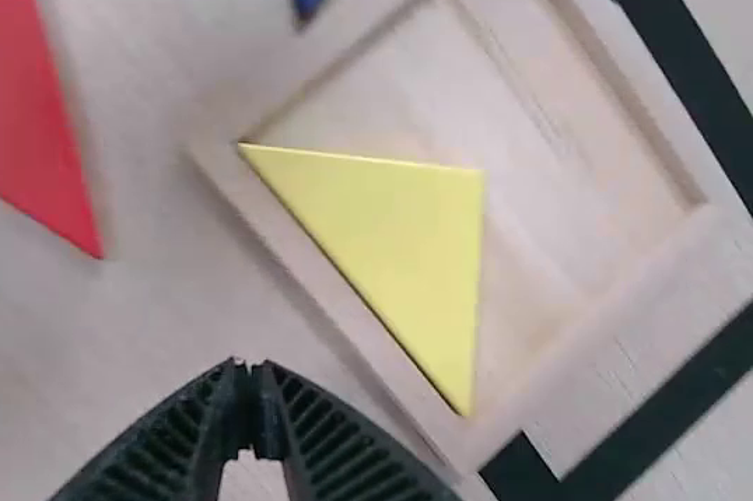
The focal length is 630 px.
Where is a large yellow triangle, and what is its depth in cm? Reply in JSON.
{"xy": [396, 226], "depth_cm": 17.1}
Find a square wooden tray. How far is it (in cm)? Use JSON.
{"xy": [511, 73], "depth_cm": 18.4}
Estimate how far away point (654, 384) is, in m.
0.20
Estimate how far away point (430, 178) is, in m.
0.17
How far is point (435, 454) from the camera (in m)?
0.19
